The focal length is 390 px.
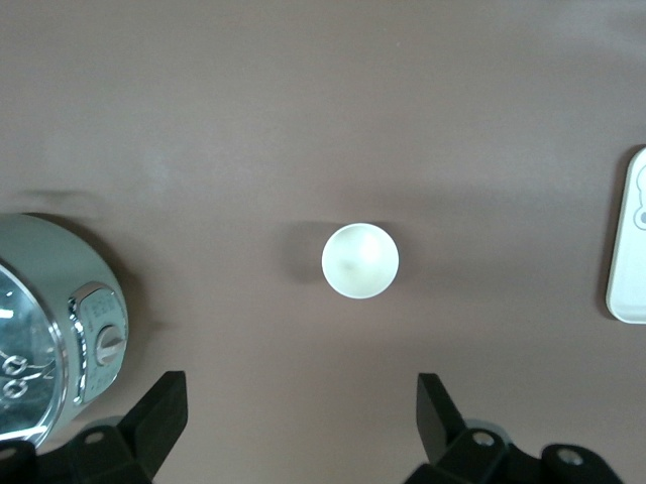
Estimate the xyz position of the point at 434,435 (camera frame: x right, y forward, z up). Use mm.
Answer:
(35, 126, -61)

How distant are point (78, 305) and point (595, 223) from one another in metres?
0.585

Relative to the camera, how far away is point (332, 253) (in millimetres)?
401

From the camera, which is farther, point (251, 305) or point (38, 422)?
point (251, 305)

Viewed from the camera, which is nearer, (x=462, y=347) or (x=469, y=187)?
(x=469, y=187)

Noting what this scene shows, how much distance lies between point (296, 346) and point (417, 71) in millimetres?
359

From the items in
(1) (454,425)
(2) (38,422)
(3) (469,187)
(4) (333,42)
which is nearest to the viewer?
(1) (454,425)

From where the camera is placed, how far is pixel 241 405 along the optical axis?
19.80 inches

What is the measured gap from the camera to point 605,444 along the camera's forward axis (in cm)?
52.7

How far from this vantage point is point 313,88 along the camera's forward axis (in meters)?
0.444

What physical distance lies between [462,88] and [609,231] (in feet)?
0.837

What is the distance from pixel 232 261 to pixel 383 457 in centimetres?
32.8

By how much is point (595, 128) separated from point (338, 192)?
31.4cm

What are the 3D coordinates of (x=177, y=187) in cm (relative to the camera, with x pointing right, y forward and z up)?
(-17.5, 45.7, 7.0)

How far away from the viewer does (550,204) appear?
0.473 metres

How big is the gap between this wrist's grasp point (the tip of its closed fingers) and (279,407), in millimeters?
375

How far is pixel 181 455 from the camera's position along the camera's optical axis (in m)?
0.512

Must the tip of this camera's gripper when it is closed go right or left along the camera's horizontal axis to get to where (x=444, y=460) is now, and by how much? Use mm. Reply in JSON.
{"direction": "right", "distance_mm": 39}

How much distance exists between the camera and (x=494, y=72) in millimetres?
447

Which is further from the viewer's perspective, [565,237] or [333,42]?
[565,237]

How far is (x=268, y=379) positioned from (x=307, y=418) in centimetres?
7.4

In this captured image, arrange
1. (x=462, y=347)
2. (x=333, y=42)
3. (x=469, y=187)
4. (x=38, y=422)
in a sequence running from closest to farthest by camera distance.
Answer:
1. (x=38, y=422)
2. (x=333, y=42)
3. (x=469, y=187)
4. (x=462, y=347)

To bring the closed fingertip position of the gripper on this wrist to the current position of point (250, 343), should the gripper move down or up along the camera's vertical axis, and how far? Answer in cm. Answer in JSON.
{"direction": "down", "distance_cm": 5.9}

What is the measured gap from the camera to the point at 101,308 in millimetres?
398

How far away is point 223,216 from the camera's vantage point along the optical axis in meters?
0.464

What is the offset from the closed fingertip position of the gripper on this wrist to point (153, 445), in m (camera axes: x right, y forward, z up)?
(-0.044, -0.041, -0.001)

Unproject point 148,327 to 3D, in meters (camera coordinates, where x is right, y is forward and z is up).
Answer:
(-0.220, 0.483, -0.100)
